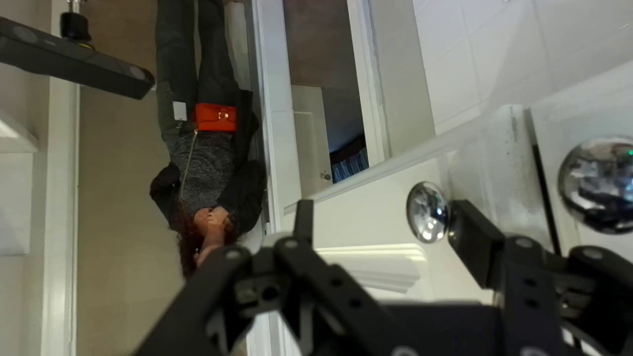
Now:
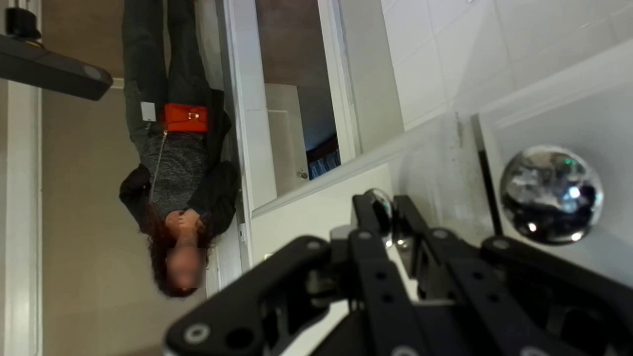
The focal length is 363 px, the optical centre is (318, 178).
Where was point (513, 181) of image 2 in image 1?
[571, 173]
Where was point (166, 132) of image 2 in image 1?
[196, 131]
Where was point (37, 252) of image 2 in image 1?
[73, 245]
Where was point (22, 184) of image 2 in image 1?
[60, 180]
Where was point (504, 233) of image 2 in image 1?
[559, 225]
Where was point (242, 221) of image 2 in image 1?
[267, 221]
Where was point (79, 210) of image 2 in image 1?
[111, 206]
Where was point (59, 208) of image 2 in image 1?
[93, 204]
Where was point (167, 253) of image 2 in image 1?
[195, 249]
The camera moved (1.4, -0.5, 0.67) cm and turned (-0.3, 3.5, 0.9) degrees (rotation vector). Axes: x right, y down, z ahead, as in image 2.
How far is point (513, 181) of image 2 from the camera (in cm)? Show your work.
Match in image 1: (571, 173)
Lens distortion: small
Without the rotation = (571, 173) rotated by (0.3, -3.5, -0.9) degrees = (539, 168)
Disparity in x = 539 - 513 = 26 px
Pixels from centre = 539 - 318 = 221 px
Depth = (focal length * move right - pixels from centre * move ahead) / disparity = (363 * 1.4 - 221 * 0.67) / 26 = (508.2 - 148.07) / 26 = 360.13 / 26 = 13.9 cm
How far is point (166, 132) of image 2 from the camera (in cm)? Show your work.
Match in image 1: (196, 131)
Lens distortion: small
Without the rotation = (196, 131) rotated by (0.3, -3.5, -0.9) degrees = (170, 130)
Disparity in x = 170 - 166 = 4 px, too small to triangulate
Depth ≈ 161.8 cm
